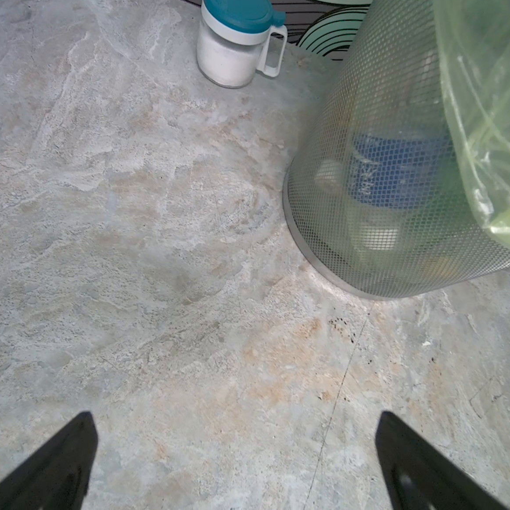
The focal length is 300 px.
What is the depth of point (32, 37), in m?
0.349
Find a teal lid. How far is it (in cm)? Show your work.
Position in the image: (238, 4)
Edges: (206, 8), (272, 8)
Size in the image = 272 - 206 = 66 px
Real size ≈ 8.0 cm
Depth = focal length · real size / size in the image = 300 · 8.0 / 66 = 36.4 cm
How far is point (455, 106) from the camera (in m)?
0.143
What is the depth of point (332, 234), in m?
0.286
